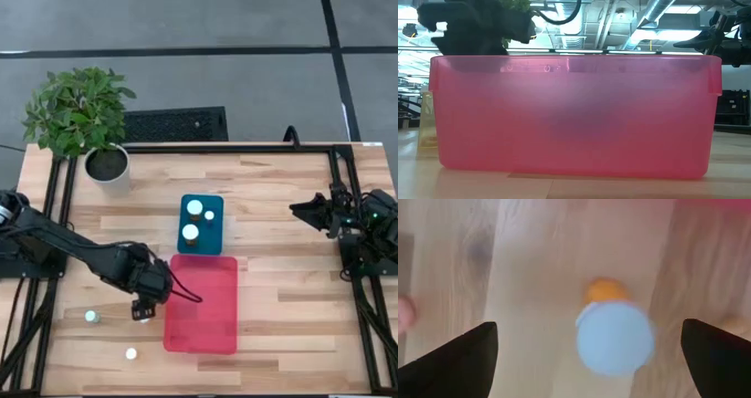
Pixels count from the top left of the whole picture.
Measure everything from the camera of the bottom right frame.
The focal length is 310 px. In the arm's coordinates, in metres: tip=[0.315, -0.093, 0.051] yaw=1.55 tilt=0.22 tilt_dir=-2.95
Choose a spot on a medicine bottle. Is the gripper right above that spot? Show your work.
Medicine bottle: at (614, 338)
Spot straight below the gripper: (587, 334)
Gap right in the picture ≈ 0.009 m
Gap up in the picture ≈ 0.000 m
Picture right, in the arm's axes = (cos(yaw), sin(yaw)) = (cos(1.55), sin(1.55)) = (0.021, 1.000)
Picture up, in the arm's axes = (-sin(yaw), cos(yaw)) = (-1.000, 0.021)
Move = gap right × picture right + gap up × picture up = 0.009 × (0.021, 1.000) + 0.000 × (-1.000, 0.021) = (0.000, 0.009) m
New position = tip + move = (0.315, -0.093) + (0.000, 0.009) = (0.315, -0.084) m
Distance to move = √(0.000² + 0.009²) = 0.009 m
Lined up (within 0.02 m)? 0.009 < 0.02, so yes
